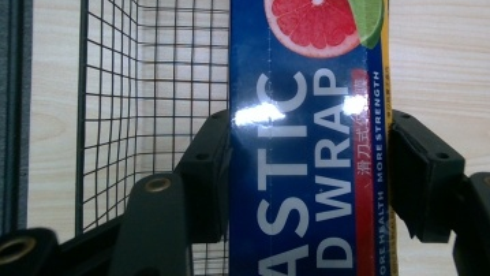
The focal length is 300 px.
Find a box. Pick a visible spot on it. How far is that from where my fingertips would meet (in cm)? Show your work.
Where the fingertips would meet: pixel (303, 131), depth ≈ 11.4 cm
Box: pixel (313, 222), depth ≈ 8.1 cm
Ahead = object depth - fingertip depth = 8.1 - 11.4 = -3.3 cm
Right of the fingertips ≈ 0.0 cm
Down from the fingertips ≈ 2.2 cm
Total distance = √(ahead² + right² + down²) = √((-3.3)² + 0.0² + 2.2²) = 4.0 cm
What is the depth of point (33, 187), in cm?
20.5
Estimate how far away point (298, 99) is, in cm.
8.5
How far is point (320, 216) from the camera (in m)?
0.081
